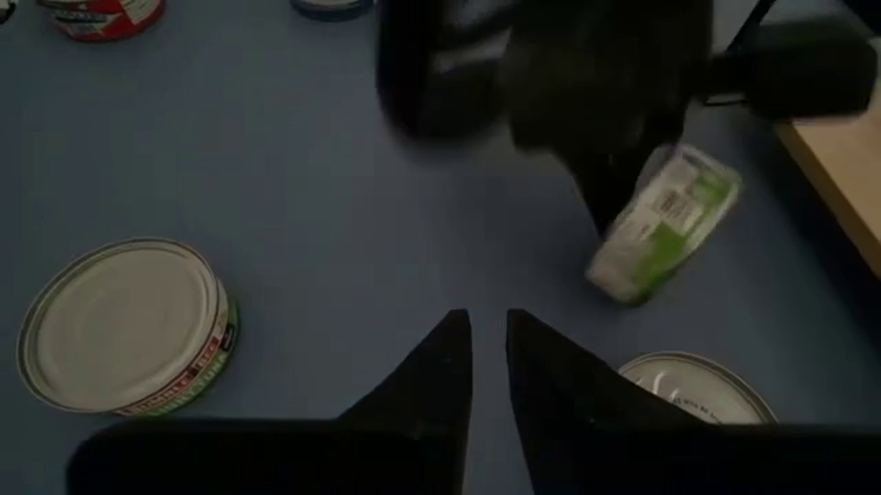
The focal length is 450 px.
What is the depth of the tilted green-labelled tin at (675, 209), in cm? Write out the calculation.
Physical size: about 7.6 cm
Edge pixels: (616, 298), (711, 157)
Apparent size = sqrt((711 - 616)^2 + (298 - 157)^2) = 170 px
Distance from the camera = focal length * physical size / apparent size = 450 * 7.6 / 170 = 20.1 cm
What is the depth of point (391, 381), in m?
0.068
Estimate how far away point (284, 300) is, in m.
0.245
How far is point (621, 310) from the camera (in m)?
0.250
